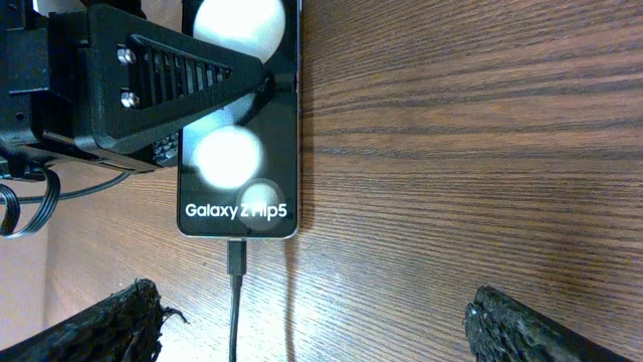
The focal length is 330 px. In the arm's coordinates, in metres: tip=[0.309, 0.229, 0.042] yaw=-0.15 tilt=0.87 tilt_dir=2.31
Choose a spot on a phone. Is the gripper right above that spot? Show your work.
Phone: pixel (239, 146)
Where the gripper would land: (405, 272)
Offset right in the image ≈ -0.084 m
Offset up in the image ≈ 0.059 m
Image right, in the arm's axes = (cos(yaw), sin(yaw)) = (cos(-0.15), sin(-0.15)) = (0.989, -0.149)
Image up, in the arm's axes = (-sin(yaw), cos(yaw)) = (0.149, 0.989)
Move = offset right · image right + offset up · image up = -0.084 · (0.989, -0.149) + 0.059 · (0.149, 0.989) = (-0.074, 0.071) m
New position = tip + move = (0.309, 0.229) + (-0.074, 0.071) = (0.235, 0.300) m
Distance to move = √((-0.074)² + 0.071²) = 0.103 m
Lined up (within 0.02 m)? 0.103 ≥ 0.02, so no
